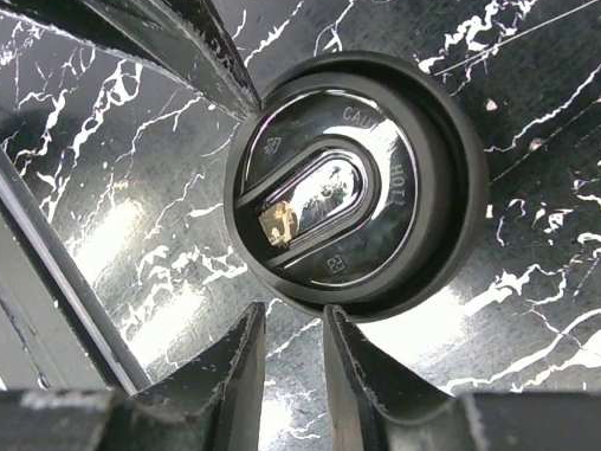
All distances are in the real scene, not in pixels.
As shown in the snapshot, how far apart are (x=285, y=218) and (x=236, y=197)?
1.8cm

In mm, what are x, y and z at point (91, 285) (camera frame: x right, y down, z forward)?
(-162, 47, 356)

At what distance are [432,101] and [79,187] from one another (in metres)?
0.296

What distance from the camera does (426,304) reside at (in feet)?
0.786

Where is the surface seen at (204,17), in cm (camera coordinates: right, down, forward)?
(-2.2, -4.8, 10.9)

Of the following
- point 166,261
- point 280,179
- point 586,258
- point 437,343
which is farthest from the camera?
point 166,261

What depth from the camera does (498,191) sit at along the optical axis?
220 millimetres

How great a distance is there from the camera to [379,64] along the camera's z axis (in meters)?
0.144

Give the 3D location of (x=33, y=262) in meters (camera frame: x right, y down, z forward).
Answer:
(-0.225, 0.031, 0.385)

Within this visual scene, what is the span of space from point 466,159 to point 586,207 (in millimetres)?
106

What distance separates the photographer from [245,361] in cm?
9.6

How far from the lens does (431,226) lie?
0.128 metres

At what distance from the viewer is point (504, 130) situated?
216mm

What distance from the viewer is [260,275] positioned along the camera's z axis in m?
0.151

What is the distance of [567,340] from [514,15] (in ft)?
0.490

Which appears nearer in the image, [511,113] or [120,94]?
[511,113]

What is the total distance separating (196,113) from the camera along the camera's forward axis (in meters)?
0.294

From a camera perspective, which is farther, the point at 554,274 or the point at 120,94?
the point at 120,94

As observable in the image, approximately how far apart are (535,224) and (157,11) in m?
0.184

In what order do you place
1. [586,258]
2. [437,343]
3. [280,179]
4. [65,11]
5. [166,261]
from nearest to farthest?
[65,11] → [280,179] → [586,258] → [437,343] → [166,261]

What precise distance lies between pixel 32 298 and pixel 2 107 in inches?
6.32

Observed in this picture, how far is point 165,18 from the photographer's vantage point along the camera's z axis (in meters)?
0.105

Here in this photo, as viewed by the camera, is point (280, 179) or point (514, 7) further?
point (514, 7)
